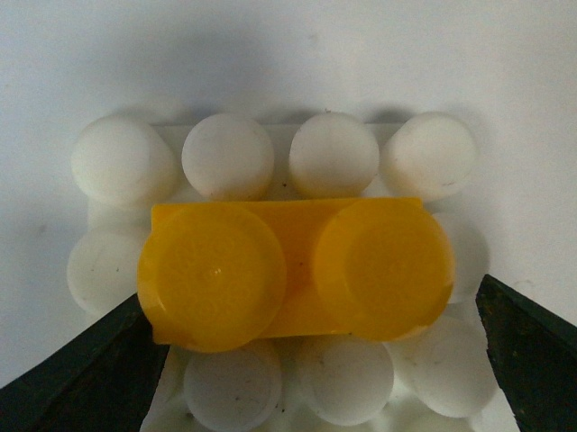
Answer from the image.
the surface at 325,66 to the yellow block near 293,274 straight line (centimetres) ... 8.7
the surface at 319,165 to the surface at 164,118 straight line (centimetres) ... 6.0
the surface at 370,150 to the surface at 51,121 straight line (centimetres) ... 10.7
